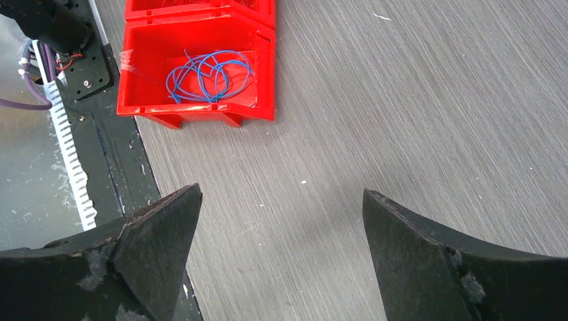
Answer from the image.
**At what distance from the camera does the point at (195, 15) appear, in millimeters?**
340 millimeters

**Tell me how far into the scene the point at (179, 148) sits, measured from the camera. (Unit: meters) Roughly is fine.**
0.41 meters

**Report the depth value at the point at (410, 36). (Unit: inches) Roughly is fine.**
15 inches

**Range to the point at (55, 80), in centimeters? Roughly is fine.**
45 centimeters

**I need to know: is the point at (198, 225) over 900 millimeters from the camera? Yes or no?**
no

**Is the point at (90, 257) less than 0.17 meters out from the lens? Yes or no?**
yes

